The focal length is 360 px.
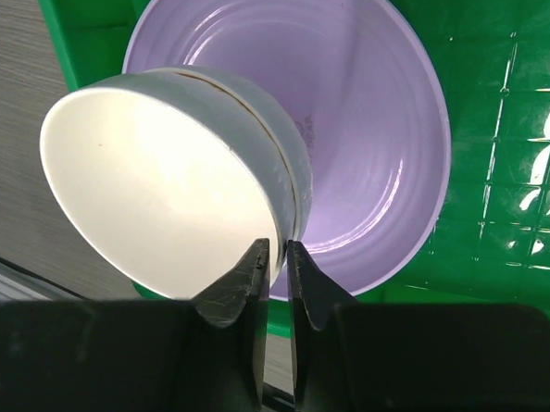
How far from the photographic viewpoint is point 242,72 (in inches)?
8.34

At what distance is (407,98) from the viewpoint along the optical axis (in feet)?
0.560

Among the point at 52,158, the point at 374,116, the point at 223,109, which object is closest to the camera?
the point at 223,109

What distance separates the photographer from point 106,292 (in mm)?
429

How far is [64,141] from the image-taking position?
0.510ft

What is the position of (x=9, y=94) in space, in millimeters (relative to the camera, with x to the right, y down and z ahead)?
(-245, -103, 337)

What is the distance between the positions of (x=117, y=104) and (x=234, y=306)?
110 millimetres

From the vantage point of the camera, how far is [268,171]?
13.4 cm

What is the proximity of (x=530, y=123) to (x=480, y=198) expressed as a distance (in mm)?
48

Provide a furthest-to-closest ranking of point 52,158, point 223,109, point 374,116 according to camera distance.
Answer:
point 374,116 > point 52,158 > point 223,109

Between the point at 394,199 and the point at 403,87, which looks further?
the point at 394,199

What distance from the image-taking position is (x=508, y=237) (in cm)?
21.1

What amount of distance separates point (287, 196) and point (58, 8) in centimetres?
17.1

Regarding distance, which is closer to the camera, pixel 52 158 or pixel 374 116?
pixel 52 158

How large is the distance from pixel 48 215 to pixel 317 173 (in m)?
0.334

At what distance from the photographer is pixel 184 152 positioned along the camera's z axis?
0.179m

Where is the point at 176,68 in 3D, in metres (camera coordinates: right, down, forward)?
(-0.040, -0.056, 0.146)

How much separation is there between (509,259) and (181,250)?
19.5cm

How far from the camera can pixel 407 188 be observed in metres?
0.190

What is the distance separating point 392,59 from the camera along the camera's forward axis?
167 millimetres

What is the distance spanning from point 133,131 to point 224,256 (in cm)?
7.5

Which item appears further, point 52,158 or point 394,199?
point 394,199

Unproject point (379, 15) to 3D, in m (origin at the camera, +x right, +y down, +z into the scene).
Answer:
(0.046, -0.085, 0.158)
